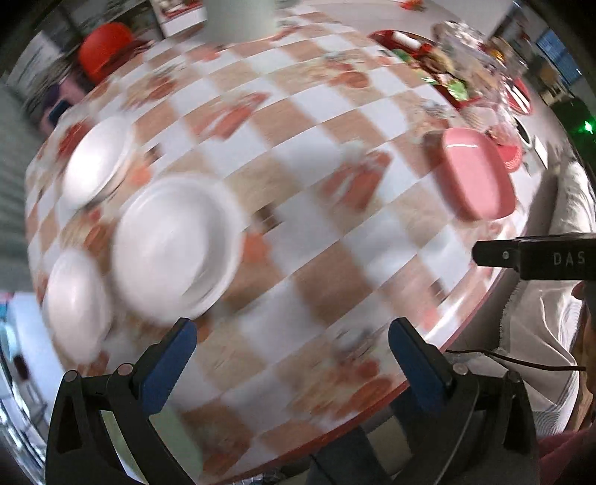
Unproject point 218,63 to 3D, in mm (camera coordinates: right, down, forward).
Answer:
(-131, -321, 277)

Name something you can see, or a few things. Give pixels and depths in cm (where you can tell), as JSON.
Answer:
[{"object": "large white plate", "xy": [175, 246], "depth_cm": 22.7}, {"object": "checkered table", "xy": [298, 157], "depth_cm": 25.2}, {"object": "white bowl", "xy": [98, 159]}, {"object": "pink square plate", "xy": [475, 174], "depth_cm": 26.5}, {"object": "red stool", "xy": [106, 45]}]

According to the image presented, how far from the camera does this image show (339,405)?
0.211 metres

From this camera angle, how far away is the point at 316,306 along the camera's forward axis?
8.95 inches

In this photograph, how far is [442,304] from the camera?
0.234 metres

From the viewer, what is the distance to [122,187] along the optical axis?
0.780ft

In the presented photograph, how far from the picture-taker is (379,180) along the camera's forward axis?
9.93 inches

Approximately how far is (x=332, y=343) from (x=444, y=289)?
0.153 metres

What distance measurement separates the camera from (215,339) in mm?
217

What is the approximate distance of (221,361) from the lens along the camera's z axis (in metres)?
0.214

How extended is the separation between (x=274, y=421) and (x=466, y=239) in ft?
1.084

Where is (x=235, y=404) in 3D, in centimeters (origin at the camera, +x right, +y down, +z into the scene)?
(-6.6, 16.7, 20.7)

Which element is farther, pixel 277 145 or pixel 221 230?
pixel 277 145

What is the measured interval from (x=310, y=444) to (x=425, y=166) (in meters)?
0.383

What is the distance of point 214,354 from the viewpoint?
0.705ft

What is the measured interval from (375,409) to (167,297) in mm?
260

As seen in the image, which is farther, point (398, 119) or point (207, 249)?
point (398, 119)
